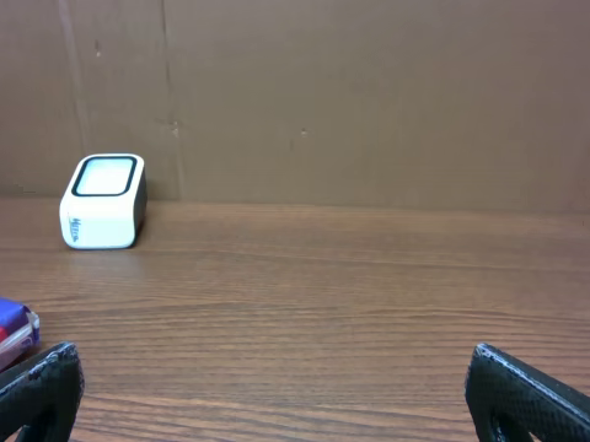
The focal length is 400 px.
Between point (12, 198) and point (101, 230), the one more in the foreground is point (101, 230).
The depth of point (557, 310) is 16.7 in.
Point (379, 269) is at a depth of 18.8 in.
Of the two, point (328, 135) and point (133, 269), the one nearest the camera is point (133, 269).
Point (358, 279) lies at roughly 18.0 in from the camera.
